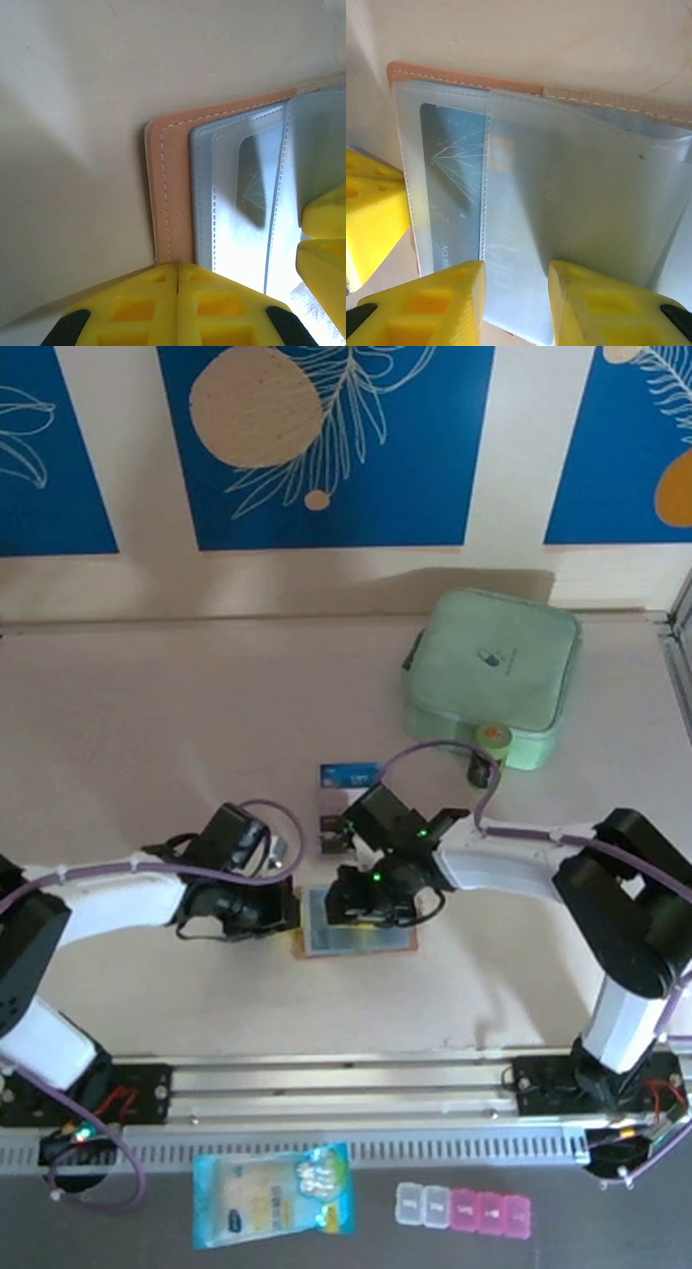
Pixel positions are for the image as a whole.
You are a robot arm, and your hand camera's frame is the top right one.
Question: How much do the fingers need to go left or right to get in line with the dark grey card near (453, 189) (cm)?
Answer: Left by 2.3 cm.

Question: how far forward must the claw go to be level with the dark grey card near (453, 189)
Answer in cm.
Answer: Roughly 1.7 cm.

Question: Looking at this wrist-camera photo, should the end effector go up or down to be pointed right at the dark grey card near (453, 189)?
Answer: Up.

